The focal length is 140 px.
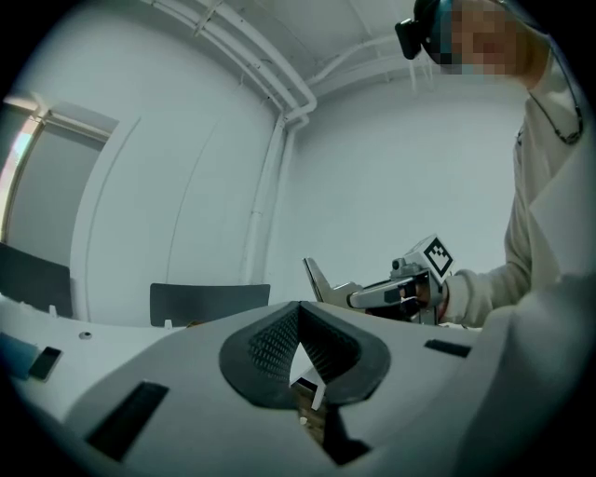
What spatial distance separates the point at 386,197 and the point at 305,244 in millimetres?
804

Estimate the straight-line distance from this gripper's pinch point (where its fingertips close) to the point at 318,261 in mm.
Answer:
1097

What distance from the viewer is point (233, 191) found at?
0.976 metres

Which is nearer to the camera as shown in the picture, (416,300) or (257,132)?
(416,300)

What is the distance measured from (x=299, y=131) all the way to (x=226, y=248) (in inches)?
70.18

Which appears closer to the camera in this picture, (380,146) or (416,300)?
(416,300)

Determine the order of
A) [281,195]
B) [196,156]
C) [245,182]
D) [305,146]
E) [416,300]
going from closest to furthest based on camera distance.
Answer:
[416,300]
[196,156]
[245,182]
[281,195]
[305,146]

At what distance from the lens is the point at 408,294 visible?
0.177 metres

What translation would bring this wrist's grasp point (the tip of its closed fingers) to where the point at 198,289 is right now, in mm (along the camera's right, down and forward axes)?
(-566, 242, 554)

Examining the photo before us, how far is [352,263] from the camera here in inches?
41.52

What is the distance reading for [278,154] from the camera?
1366 mm

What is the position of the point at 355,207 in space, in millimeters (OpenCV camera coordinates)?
(482, -250, 1134)

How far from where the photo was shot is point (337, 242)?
3.753 ft

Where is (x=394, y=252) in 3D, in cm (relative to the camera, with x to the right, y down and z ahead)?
(71.2, 12.1, 92.4)

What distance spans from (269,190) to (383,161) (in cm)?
108.6

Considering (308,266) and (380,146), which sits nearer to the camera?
(308,266)

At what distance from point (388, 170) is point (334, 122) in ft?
3.284

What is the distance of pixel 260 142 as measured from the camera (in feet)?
3.800

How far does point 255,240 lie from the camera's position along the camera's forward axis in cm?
102.8

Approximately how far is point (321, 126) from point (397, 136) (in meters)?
0.935

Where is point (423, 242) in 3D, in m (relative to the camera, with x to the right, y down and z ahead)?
(0.212, 0.010, 0.193)

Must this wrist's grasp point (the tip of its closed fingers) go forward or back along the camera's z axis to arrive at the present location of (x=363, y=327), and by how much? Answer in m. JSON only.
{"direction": "back", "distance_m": 0.051}

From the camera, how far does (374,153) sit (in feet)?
3.732

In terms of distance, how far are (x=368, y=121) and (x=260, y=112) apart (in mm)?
1189

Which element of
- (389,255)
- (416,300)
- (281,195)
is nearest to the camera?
(416,300)

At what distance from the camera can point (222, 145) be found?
2.840 ft

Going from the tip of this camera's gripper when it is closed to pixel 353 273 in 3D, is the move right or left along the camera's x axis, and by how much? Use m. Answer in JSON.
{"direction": "right", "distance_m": 0.419}
